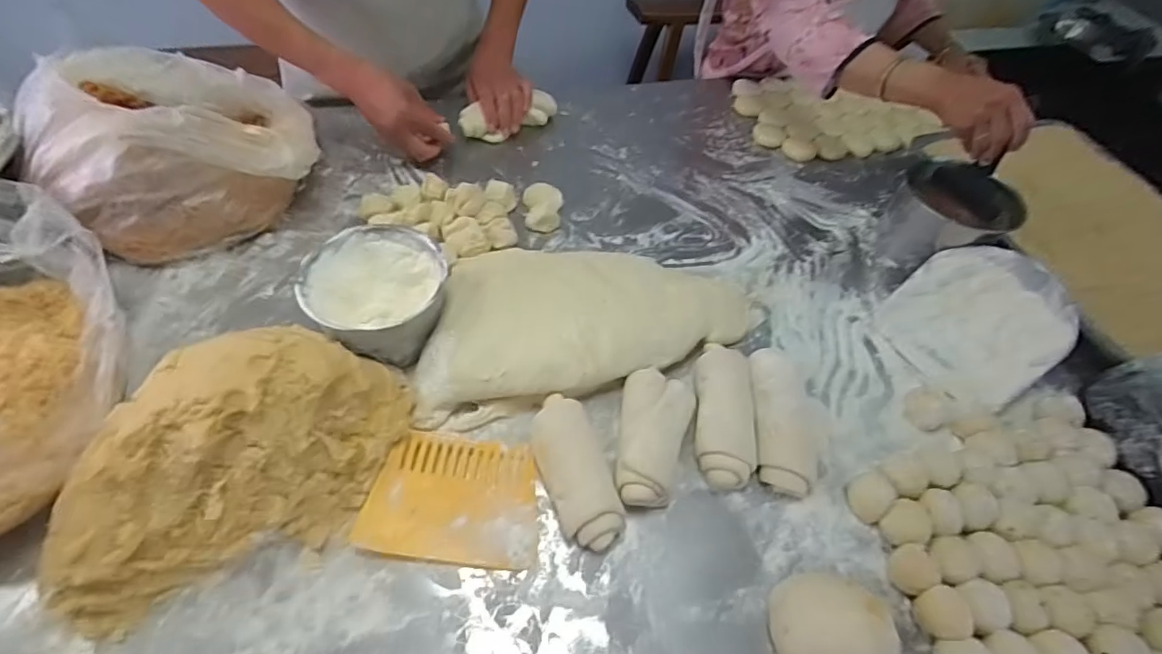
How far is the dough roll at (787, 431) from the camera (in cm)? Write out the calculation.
Endpoints: (779, 350), (791, 496)
Real span ≈ 16.3 cm
Apparent span = √((791 - 779)² + (496 - 350)²) = 146 px
Focal length ≈ 560 px
Depth = focal length · real span / apparent span = 560 · 16.3 / 146 = 62.5 cm
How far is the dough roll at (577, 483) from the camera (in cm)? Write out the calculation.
Endpoints: (547, 396), (602, 552)
Real span ≈ 16.7 cm
Apparent span = √((602 - 547)² + (552 - 396)²) = 165 px
Depth = focal length · real span / apparent span = 560 · 16.7 / 165 = 56.7 cm
